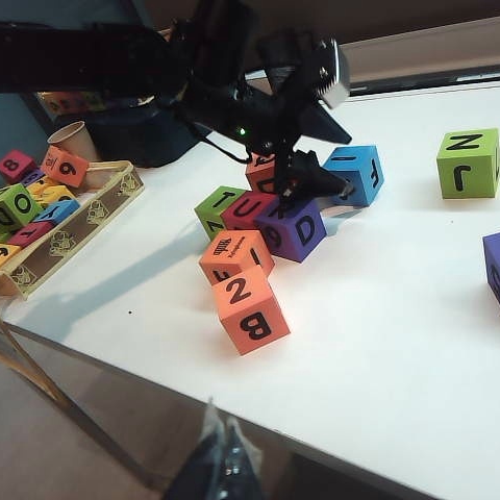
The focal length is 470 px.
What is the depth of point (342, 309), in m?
0.43
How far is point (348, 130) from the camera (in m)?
0.70
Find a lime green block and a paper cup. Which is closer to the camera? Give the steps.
Lime green block: pixel (468, 156), depth ≈ 45.7 cm
Paper cup: pixel (72, 138), depth ≈ 87.0 cm
Compare the depths: 45.7 < 87.0
Closer: lime green block
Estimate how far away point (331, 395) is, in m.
0.37
